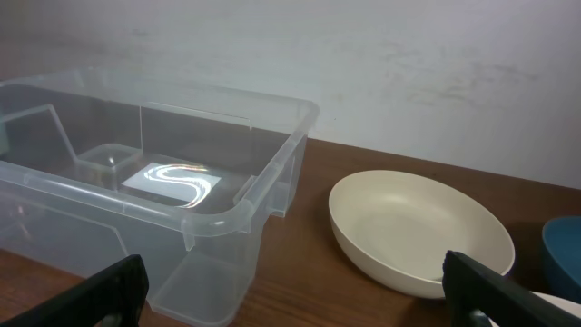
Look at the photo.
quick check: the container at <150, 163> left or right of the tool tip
left
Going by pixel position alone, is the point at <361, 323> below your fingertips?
yes
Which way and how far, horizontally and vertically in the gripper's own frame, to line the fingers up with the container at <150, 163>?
left by 0.227 metres; down by 0.130 metres
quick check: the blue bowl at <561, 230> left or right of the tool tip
right
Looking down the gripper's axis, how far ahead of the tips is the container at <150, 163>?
approx. 0.361 metres
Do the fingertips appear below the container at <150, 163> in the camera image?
yes
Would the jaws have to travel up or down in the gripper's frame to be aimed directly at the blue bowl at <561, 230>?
down
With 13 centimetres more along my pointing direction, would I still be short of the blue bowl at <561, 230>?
yes
